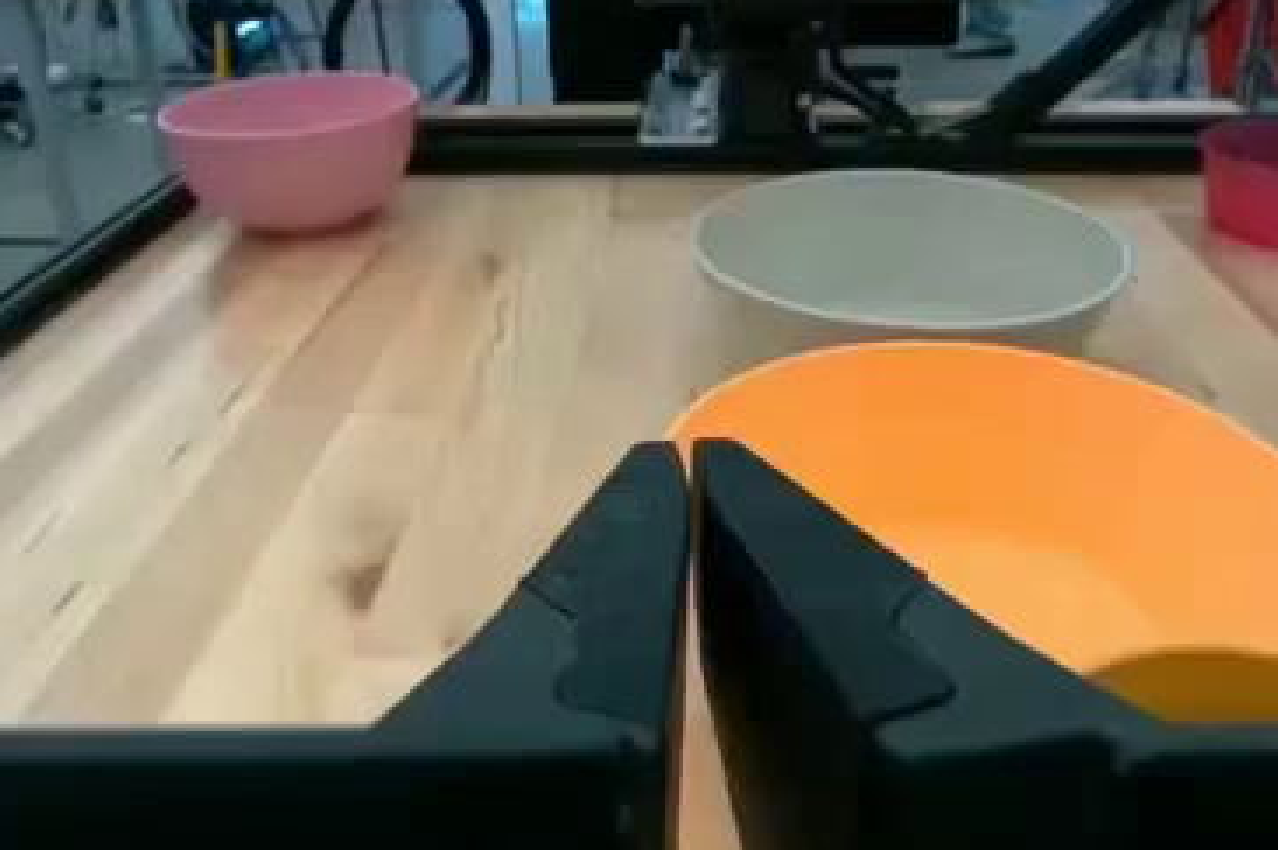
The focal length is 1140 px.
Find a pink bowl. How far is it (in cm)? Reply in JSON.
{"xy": [292, 145], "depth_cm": 61.6}
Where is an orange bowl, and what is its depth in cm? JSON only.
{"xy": [1080, 498], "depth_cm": 34.7}
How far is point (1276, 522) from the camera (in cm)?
28.1
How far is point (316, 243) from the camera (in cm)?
66.0
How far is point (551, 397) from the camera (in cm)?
48.0
